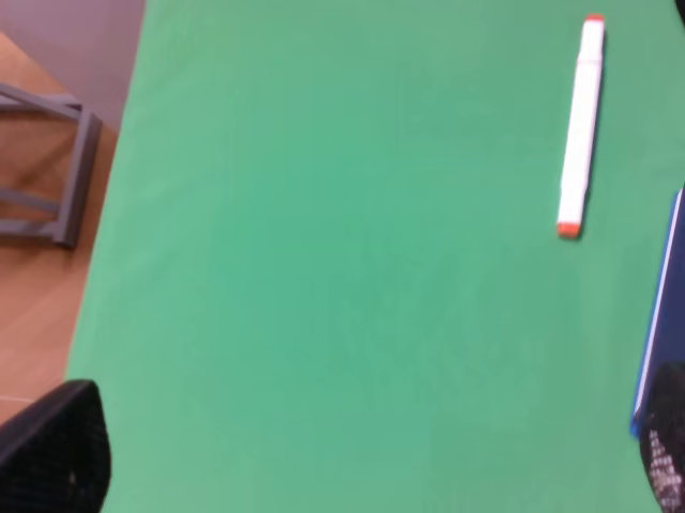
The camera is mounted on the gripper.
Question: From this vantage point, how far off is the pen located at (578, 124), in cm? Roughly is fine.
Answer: 42 centimetres

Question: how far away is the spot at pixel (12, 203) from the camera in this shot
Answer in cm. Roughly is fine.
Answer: 176 centimetres

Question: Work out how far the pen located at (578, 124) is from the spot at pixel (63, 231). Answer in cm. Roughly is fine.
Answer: 150 centimetres

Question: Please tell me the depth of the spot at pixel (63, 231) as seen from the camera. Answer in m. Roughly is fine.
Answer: 1.65 metres

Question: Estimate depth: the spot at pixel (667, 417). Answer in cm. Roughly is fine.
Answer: 11 centimetres

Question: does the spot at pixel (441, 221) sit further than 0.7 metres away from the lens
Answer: No

